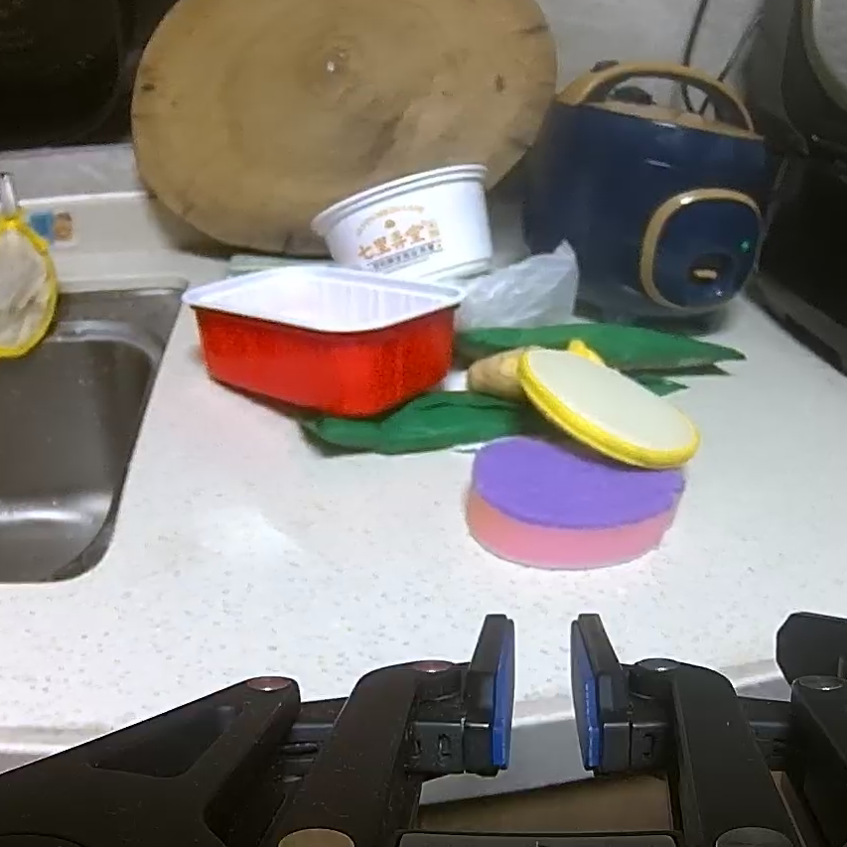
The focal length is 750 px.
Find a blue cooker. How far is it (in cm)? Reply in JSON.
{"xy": [656, 205], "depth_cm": 55.1}
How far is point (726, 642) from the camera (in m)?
0.334
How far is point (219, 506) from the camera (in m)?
0.360
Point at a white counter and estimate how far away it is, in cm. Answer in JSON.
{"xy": [292, 552], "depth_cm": 34.2}
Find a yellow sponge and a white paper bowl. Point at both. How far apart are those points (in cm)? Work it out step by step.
Yellow sponge: at (607, 408), depth ≈ 40.0 cm
White paper bowl: at (411, 231), depth ≈ 51.1 cm
Offset in the image plane ≈ 18.4 cm
Depth offset = 51.1 − 40.0 = 11.1 cm
Total distance = √(offset in the image plane² + depth offset²) = √(18.4² + 11.1²) = 21.5 cm
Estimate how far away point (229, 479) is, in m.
0.382
